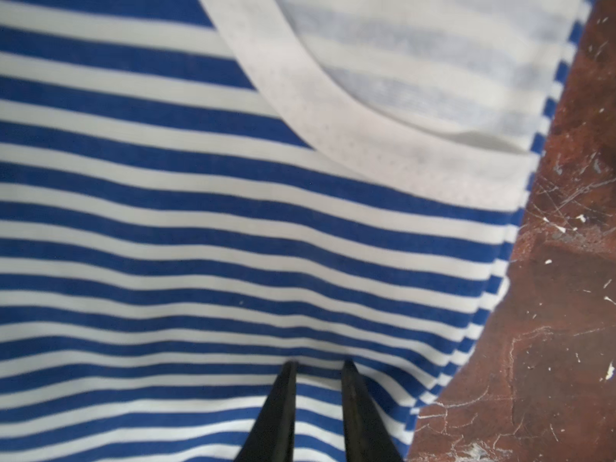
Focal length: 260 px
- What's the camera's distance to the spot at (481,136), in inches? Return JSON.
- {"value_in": 2.4}
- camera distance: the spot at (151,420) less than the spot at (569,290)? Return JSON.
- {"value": true}
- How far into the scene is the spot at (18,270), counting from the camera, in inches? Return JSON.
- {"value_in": 3.3}
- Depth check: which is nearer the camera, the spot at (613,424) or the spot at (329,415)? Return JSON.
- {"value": "spot at (329,415)"}
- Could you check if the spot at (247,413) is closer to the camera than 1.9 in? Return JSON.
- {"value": false}
